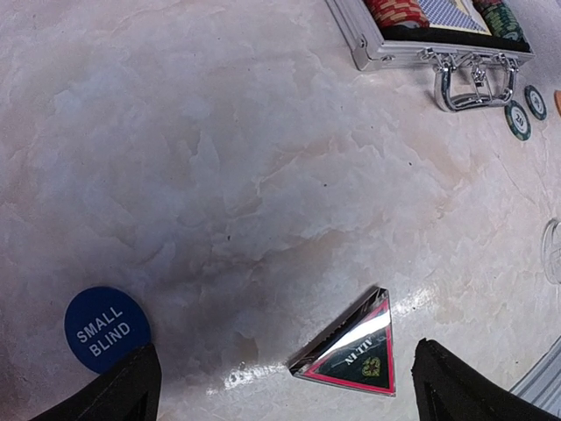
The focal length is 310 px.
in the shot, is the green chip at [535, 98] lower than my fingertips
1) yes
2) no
2
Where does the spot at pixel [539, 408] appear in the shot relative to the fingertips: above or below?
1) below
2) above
1
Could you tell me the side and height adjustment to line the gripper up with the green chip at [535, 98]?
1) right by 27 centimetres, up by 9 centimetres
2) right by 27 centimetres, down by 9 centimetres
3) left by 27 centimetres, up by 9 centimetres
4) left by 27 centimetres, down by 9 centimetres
1
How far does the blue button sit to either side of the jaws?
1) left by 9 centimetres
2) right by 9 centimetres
1
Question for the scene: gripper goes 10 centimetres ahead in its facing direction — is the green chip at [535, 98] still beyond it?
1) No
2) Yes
2
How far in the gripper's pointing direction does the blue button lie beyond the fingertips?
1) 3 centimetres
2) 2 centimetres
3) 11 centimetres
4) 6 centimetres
1
